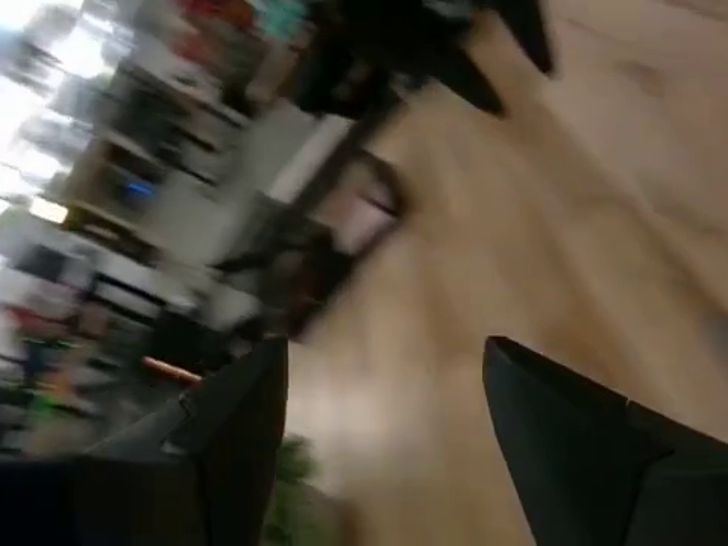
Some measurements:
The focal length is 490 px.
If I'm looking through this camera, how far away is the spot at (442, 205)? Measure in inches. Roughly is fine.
Roughly 17 in from the viewpoint.

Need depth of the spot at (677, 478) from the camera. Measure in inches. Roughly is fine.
It's roughly 2 in from the lens.

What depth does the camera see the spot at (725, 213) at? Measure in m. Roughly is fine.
Maybe 0.22 m.

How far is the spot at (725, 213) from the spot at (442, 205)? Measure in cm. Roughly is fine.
I get 22 cm.

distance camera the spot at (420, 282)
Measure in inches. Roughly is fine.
Around 16 in.

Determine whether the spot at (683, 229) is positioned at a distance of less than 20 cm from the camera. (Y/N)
N

